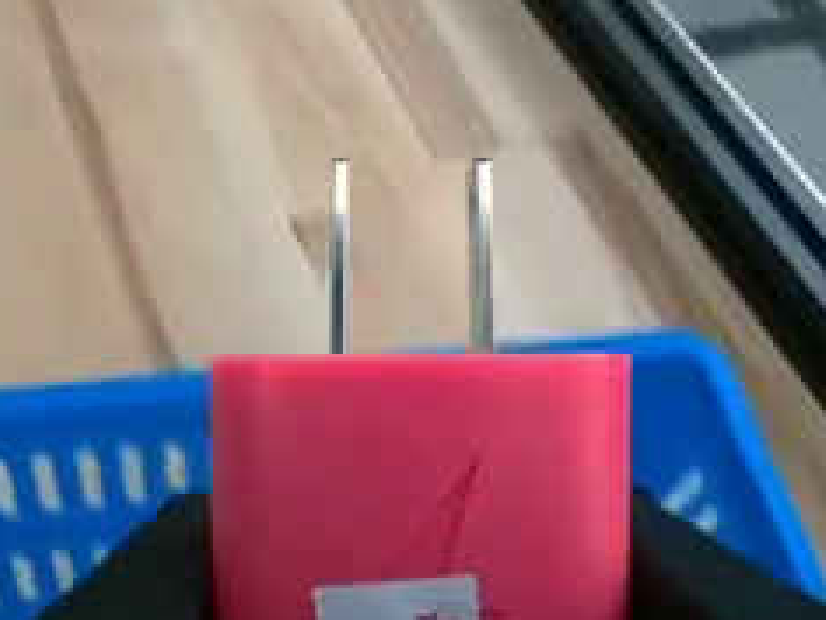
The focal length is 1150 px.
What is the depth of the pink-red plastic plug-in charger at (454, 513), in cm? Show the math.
Real size: about 3.1 cm
Endpoints: (215, 513), (628, 513)
Apparent size = 628 - 215 = 413 px
Depth = focal length * real size / apparent size = 1150 * 3.1 / 413 = 8.6 cm
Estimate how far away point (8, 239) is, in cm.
27.0
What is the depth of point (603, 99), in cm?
31.2
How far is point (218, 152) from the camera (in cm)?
29.3
